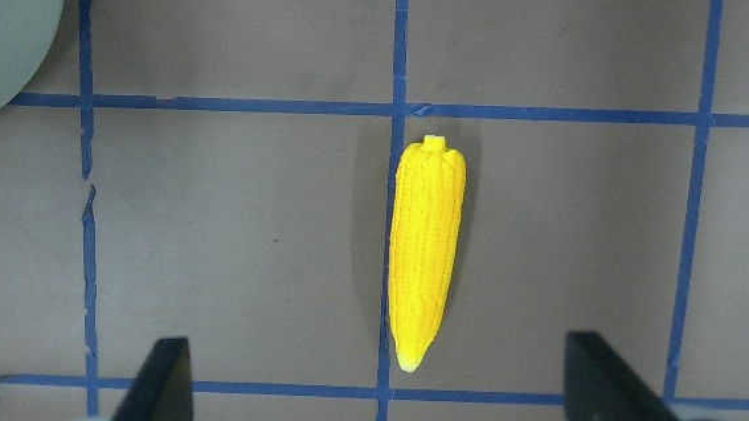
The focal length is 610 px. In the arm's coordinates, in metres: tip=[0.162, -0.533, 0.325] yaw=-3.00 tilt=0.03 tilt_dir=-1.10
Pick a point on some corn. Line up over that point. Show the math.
Corn: at (426, 250)
Where the gripper would land: (351, 170)
Gap right in the image ≈ 0.052 m
Gap up in the image ≈ -0.054 m
Image right, in the arm's axes = (cos(yaw), sin(yaw)) = (cos(-3.00), sin(-3.00)) = (-0.990, -0.141)
Image up, in the arm's axes = (-sin(yaw), cos(yaw)) = (0.141, -0.990)
Move = gap right × image right + gap up × image up = 0.052 × (-0.990, -0.141) + (-0.054) × (0.141, -0.990) = (-0.059, 0.046) m
Target = tip + move = (0.162, -0.533) + (-0.059, 0.046) = (0.103, -0.487) m
Length of the move = √((-0.059)² + 0.046²) = 0.075 m
Lined up before the move (within 0.02 m)? 0.075 ≥ 0.02, so no
